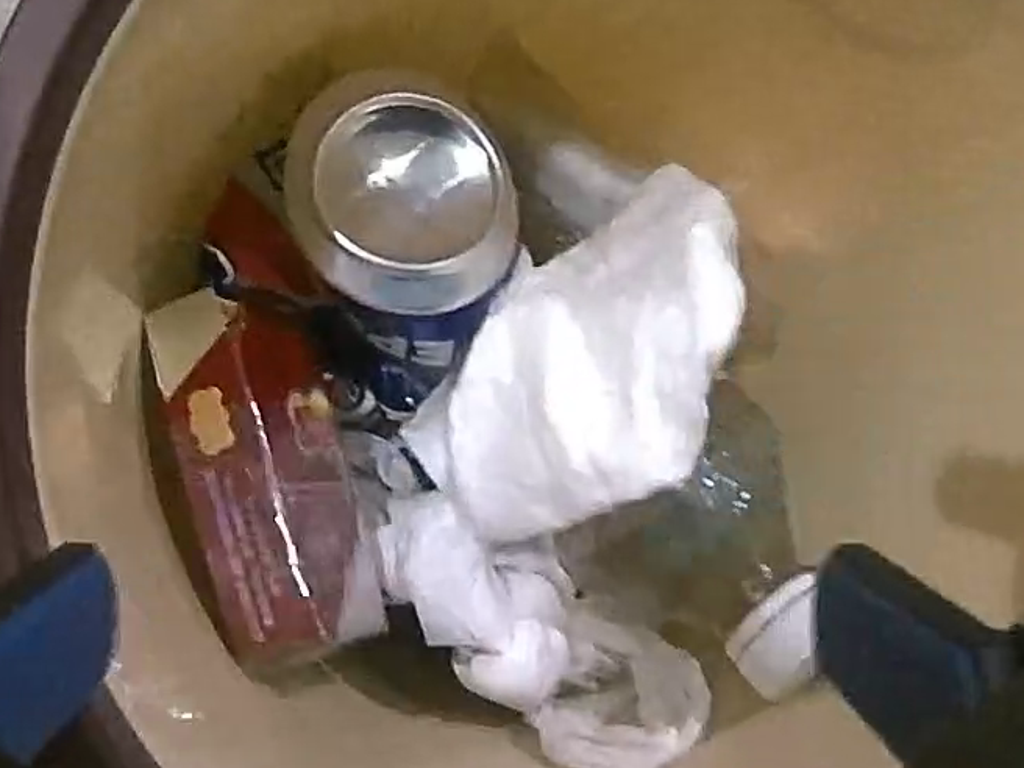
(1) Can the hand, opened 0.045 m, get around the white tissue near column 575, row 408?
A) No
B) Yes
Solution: A
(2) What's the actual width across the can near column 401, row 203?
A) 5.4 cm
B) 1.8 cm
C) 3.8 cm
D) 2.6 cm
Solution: A
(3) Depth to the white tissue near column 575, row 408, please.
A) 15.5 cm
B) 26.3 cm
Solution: B
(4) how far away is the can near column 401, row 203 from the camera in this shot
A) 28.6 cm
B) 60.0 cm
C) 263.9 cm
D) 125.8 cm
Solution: A
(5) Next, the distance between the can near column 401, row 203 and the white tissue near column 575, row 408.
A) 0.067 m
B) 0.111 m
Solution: A
